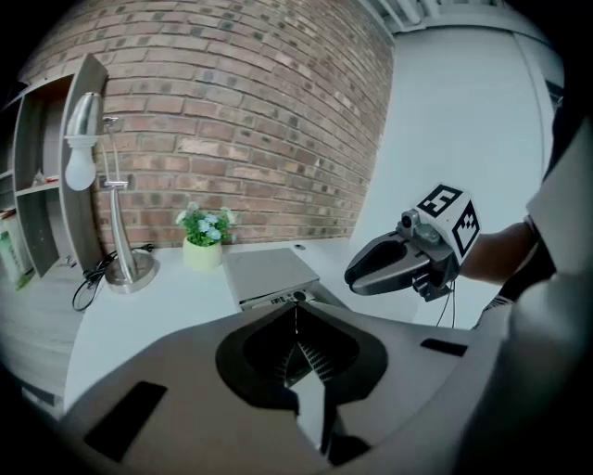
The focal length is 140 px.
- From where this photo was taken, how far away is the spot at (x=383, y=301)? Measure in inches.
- 16in
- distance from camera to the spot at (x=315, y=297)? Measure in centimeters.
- 37cm
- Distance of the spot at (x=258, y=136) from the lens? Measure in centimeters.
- 43cm
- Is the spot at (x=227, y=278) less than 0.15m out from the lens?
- nope
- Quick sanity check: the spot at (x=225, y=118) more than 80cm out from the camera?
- nope
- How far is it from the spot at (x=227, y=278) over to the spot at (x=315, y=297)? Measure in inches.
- 10in
